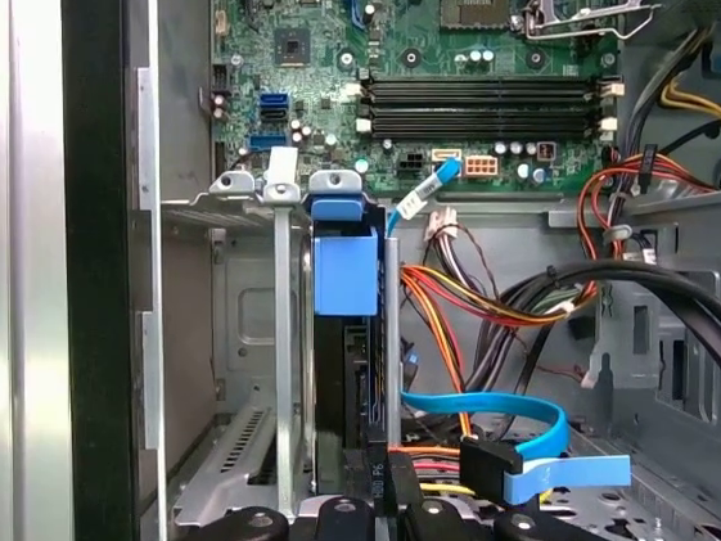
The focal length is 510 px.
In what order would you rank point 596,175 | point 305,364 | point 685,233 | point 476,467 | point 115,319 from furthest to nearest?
point 596,175, point 685,233, point 305,364, point 115,319, point 476,467

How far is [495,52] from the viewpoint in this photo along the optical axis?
0.31 metres

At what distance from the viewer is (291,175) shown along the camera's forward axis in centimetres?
24.5

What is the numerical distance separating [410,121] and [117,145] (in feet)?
0.62

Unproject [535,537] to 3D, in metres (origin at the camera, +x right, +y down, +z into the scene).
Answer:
(0.034, 0.052, 0.099)

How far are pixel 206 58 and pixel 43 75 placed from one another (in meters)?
0.12

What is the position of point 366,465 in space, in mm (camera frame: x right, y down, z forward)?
(2, 65, 168)

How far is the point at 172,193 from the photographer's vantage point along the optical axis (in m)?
0.24

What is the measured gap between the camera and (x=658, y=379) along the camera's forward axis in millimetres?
273

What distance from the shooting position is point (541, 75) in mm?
306

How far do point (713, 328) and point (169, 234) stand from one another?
239 millimetres

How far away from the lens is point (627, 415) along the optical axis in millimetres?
302

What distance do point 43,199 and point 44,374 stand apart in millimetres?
115

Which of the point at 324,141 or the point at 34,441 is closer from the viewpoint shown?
the point at 324,141

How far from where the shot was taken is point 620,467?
0.13 metres

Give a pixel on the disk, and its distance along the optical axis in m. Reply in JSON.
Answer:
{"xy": [351, 384], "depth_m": 0.175}

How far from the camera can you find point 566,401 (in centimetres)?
32.9

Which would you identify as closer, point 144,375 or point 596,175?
point 144,375
